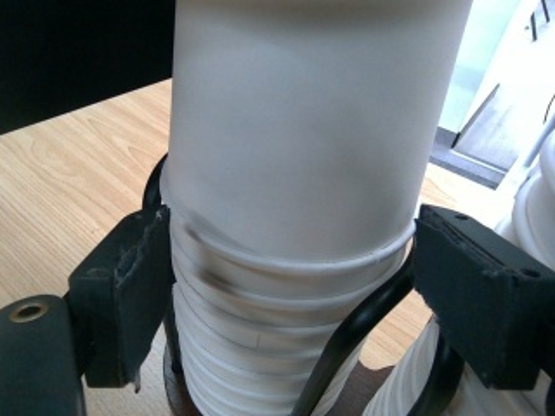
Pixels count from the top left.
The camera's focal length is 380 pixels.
What's the z-distance of the spot at (335, 130) from the camera?
a) 6.9 cm b) 14.2 cm
a
I want to know how far the spot at (271, 359) is from the camera.
a) 35.0 cm b) 19.8 cm c) 11.2 cm
c
Is the distance from the camera to the spot at (117, 52) smaller than the distance from the camera to the spot at (536, 78)?
a) No b) Yes
b
What is the distance between the camera and the spot at (472, 80)?
a) 81.1 cm b) 149.5 cm
b
